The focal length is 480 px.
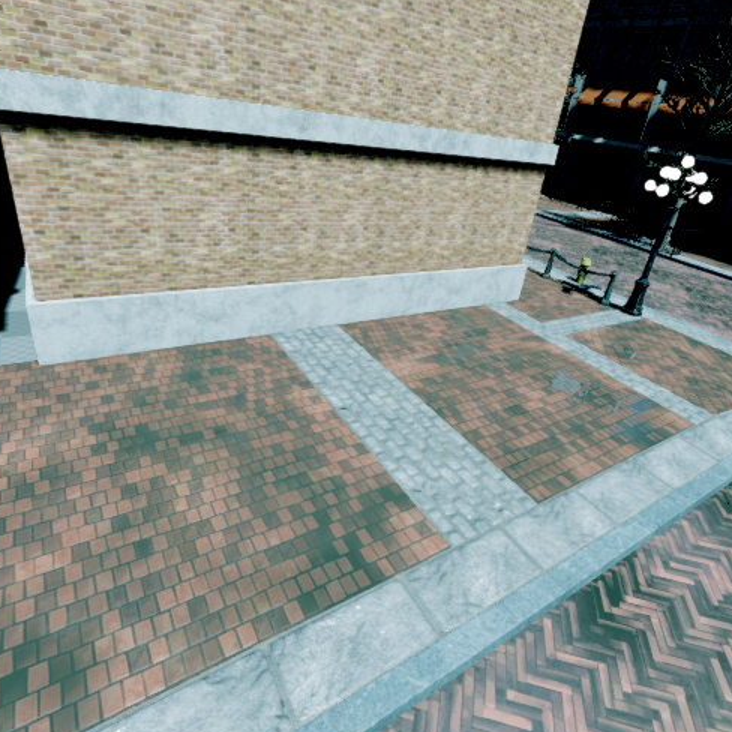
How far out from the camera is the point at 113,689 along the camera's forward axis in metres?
3.54

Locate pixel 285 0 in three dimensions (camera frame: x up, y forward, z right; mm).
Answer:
(4792, 6199, -1028)

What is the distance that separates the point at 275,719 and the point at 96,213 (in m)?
5.97

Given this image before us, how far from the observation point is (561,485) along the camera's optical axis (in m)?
5.68

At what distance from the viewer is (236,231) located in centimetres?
737

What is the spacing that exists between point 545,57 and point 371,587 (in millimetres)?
9446

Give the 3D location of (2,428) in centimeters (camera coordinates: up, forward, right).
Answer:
(-67, 574, -397)

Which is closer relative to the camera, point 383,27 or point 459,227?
point 383,27

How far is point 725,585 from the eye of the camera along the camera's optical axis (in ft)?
15.5

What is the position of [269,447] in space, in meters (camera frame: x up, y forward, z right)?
(-0.95, 5.82, -1.10)

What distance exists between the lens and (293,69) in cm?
664

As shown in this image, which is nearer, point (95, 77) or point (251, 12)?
point (95, 77)

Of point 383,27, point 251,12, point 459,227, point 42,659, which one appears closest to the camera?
point 42,659

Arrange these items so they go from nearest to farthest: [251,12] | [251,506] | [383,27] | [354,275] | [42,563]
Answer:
[42,563] → [251,506] → [251,12] → [383,27] → [354,275]

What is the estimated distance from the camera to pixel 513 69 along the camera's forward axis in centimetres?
833

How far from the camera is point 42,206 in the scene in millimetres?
6108

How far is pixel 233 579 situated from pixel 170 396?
300 cm

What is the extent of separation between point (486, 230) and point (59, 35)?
293 inches

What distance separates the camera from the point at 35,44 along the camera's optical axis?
5357 mm

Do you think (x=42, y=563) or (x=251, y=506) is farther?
(x=251, y=506)

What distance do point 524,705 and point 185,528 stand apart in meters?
3.25

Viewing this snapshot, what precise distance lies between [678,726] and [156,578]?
430cm

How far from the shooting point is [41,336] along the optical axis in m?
6.72
